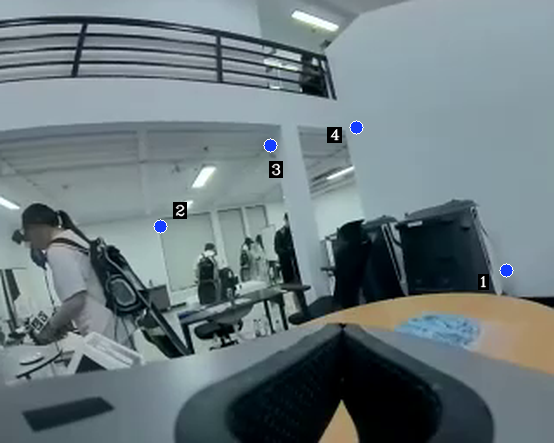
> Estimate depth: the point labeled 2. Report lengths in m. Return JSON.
{"answer_m": 6.04}
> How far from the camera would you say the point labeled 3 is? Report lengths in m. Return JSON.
{"answer_m": 3.66}
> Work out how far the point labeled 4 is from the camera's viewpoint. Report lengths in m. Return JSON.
{"answer_m": 2.84}
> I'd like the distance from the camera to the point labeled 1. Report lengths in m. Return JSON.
{"answer_m": 1.59}
